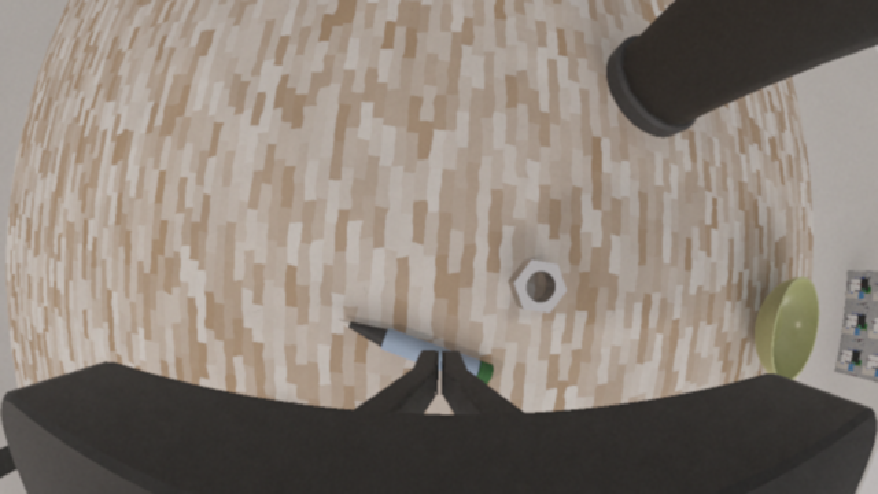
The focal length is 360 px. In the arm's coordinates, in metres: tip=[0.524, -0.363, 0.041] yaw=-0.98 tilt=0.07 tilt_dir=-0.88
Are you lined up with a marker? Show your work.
Marker: at (413, 347)
Where the gripper would land: (433, 330)
Error right in the image ≈ -0.013 m
Error up in the image ≈ -0.008 m
Image right, in the arm's axes = (cos(yaw), sin(yaw)) = (cos(-0.98), sin(-0.98)) = (0.557, -0.830)
Image up, in the arm's axes = (-sin(yaw), cos(yaw)) = (0.830, 0.557)
Move = error right × image right + error up × image up = -0.013 × (0.557, -0.830) + (-0.008) × (0.830, 0.557) = (-0.014, 0.006) m
New position = tip + move = (0.524, -0.363) + (-0.014, 0.006) = (0.510, -0.357) m
Length of the move = √((-0.014)² + 0.006²) = 0.015 m
Lined up (within 0.02 m)? 0.015 < 0.02, so yes
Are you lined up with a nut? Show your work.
Nut: at (550, 291)
Where the gripper would land: (433, 330)
Error right in the image ≈ 0.077 m
Error up in the image ≈ 0.028 m
Image right, in the arm's axes = (cos(yaw), sin(yaw)) = (cos(-0.98), sin(-0.98)) = (0.557, -0.830)
Image up, in the arm's axes = (-sin(yaw), cos(yaw)) = (0.830, 0.557)
Move = error right × image right + error up × image up = 0.077 × (0.557, -0.830) + 0.028 × (0.830, 0.557) = (0.066, -0.048) m
New position = tip + move = (0.524, -0.363) + (0.066, -0.048) = (0.590, -0.411) m
Length of the move = √(0.066² + (-0.048)²) = 0.082 m
Lined up (within 0.02 m)? 0.082 ≥ 0.02, so no
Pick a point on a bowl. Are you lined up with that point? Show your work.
Bowl: at (789, 328)
Where the gripper would land: (433, 330)
Error right in the image ≈ 0.377 m
Error up in the image ≈ -0.024 m
Image right, in the arm's axes = (cos(yaw), sin(yaw)) = (cos(-0.98), sin(-0.98)) = (0.557, -0.830)
Image up, in the arm's axes = (-sin(yaw), cos(yaw)) = (0.830, 0.557)
Move = error right × image right + error up × image up = 0.377 × (0.557, -0.830) + (-0.024) × (0.830, 0.557) = (0.190, -0.326) m
New position = tip + move = (0.524, -0.363) + (0.190, -0.326) = (0.714, -0.689) m
Length of the move = √(0.190² + (-0.326)²) = 0.377 m
Lined up (within 0.02 m)? 0.377 ≥ 0.02, so no
